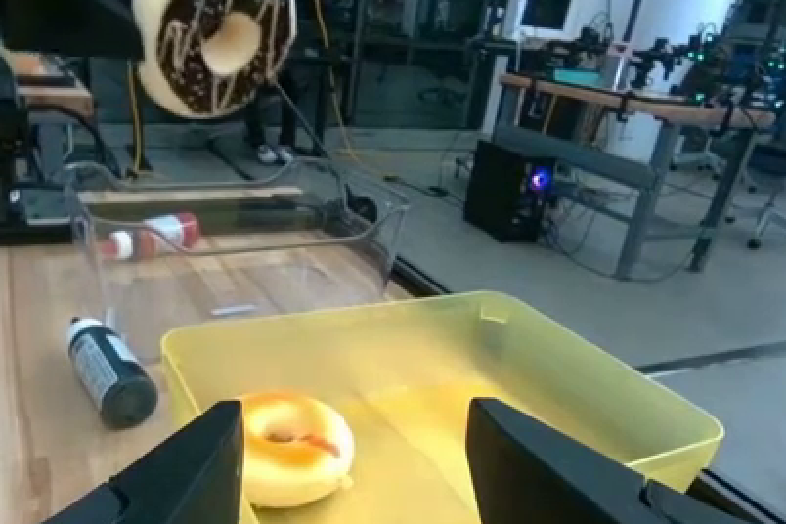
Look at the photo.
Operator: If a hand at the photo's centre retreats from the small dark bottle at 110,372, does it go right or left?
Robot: Right
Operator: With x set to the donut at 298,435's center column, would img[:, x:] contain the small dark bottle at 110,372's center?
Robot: No
